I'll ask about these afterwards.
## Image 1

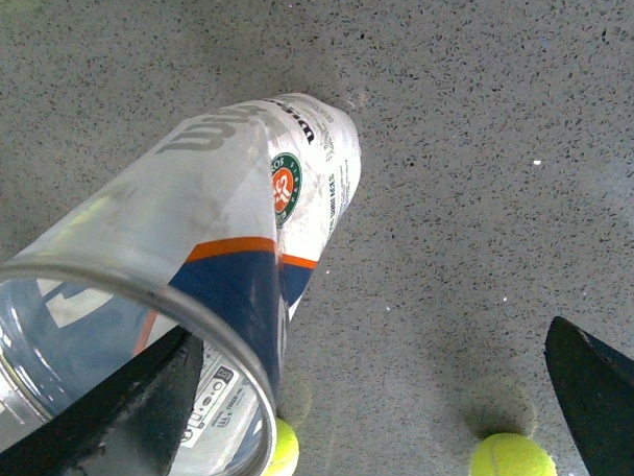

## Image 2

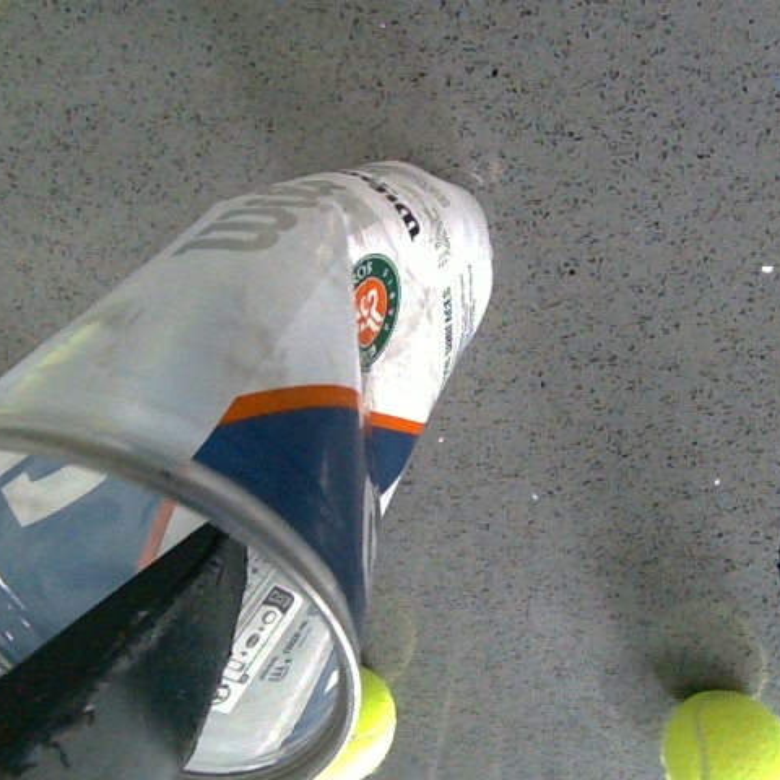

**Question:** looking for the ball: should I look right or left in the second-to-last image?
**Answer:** right

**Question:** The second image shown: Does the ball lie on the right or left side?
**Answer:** right

